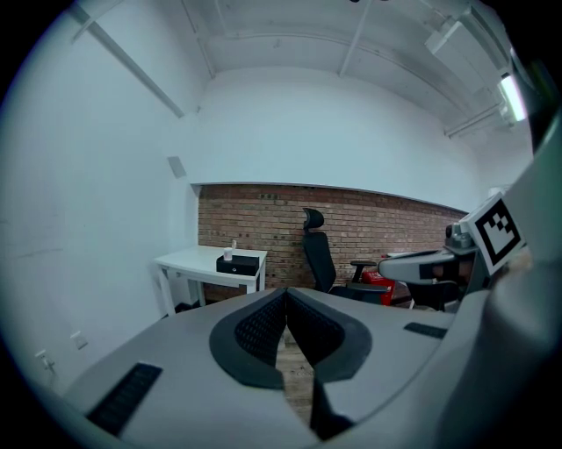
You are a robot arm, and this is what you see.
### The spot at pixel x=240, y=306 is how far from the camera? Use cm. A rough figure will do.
8 cm

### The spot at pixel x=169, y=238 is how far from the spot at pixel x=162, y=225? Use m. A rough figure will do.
0.16 m

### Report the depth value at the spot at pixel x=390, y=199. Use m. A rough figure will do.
1.30 m

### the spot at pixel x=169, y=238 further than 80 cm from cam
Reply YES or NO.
YES

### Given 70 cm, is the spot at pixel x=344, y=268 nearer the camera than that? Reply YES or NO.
NO

